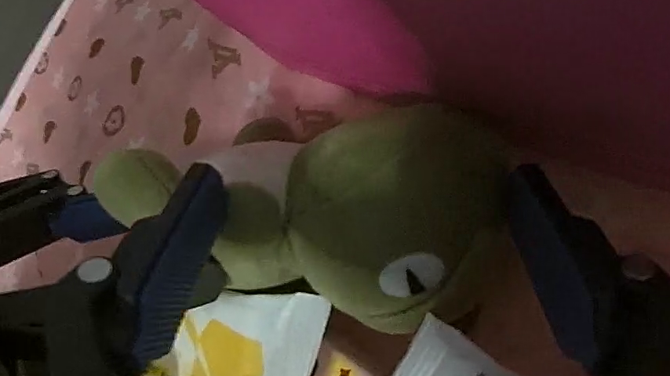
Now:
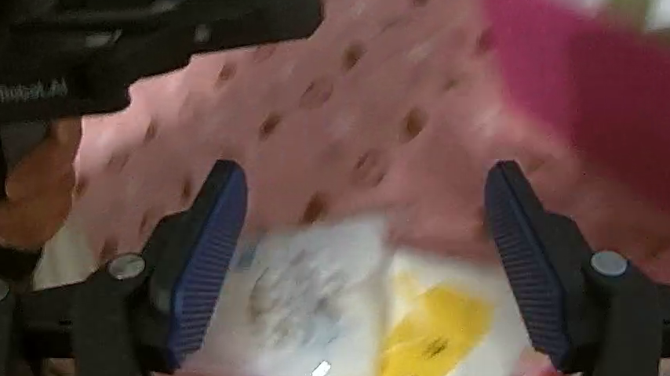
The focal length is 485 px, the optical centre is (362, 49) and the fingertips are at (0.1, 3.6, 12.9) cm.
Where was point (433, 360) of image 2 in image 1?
out of view
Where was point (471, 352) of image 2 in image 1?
out of view
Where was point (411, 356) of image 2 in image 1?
out of view
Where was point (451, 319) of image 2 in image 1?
[226, 363]
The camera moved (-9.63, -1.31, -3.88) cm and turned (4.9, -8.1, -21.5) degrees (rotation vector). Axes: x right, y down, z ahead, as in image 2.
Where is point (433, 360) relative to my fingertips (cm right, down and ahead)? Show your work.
Match in image 1: out of view, so can't triangulate
Depth ≈ 15.2 cm
Right of the camera ≈ 2.7 cm
Down from the camera ≈ 11.7 cm
Offset = (right, down, depth) - fingertips = (2.7, 11.7, 15.2) - (0.1, 3.6, 12.9) = (2.6, 8.1, 2.3) cm
Between the fingers? no
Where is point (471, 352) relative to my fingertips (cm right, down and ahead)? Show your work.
Match in image 1: out of view, so can't triangulate
Depth ≈ 14.9 cm
Right of the camera ≈ 4.0 cm
Down from the camera ≈ 11.2 cm
Offset = (right, down, depth) - fingertips = (4.0, 11.2, 14.9) - (0.1, 3.6, 12.9) = (3.9, 7.6, 2.0) cm
Between the fingers? no
